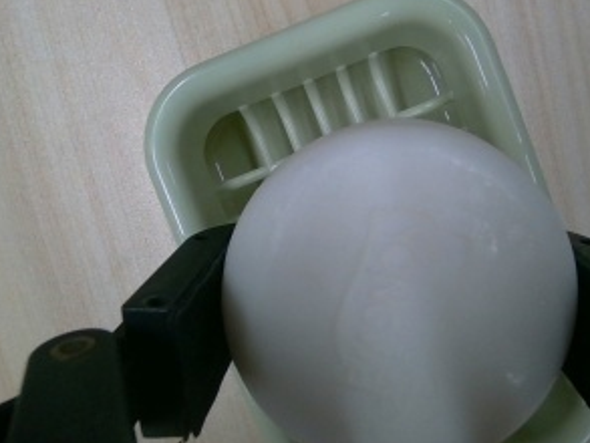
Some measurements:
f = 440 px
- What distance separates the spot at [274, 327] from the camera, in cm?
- Roughly 7.3 cm.
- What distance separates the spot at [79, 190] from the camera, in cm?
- Roughly 14.1 cm.
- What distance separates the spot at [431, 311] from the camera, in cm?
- Roughly 6.6 cm.
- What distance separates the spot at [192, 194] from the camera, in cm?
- Roughly 10.4 cm.
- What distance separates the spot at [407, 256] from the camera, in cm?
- Roughly 6.6 cm.
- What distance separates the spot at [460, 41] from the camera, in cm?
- Roughly 9.3 cm.
